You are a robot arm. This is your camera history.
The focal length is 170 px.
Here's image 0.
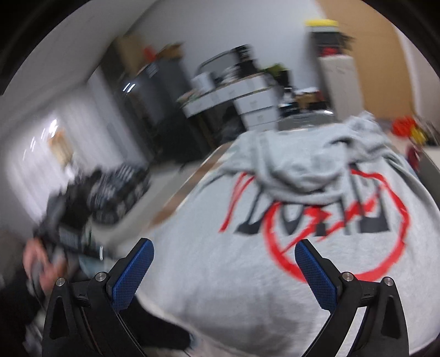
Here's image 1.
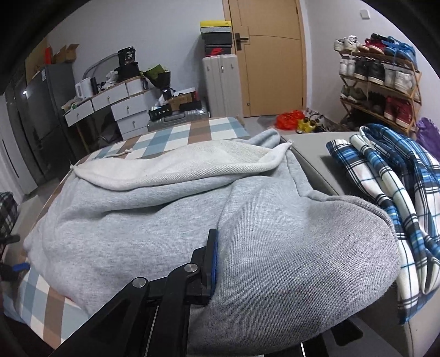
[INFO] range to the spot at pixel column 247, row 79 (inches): 56.8
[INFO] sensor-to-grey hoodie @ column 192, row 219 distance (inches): 5.7
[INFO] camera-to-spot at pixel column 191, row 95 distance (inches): 45.7
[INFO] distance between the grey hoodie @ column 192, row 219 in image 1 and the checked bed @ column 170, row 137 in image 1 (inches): 14.6
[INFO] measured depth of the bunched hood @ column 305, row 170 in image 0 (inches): 9.5
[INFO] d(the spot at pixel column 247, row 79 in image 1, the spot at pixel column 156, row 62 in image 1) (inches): 36.3
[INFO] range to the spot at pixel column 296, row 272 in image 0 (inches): 7.2
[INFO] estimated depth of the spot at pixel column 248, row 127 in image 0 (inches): 57.5
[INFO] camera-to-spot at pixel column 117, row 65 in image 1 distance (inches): 42.0
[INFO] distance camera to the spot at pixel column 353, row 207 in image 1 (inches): 3.8
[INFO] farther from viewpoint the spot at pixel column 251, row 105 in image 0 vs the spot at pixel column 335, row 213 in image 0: spot at pixel column 251, row 105 in image 0
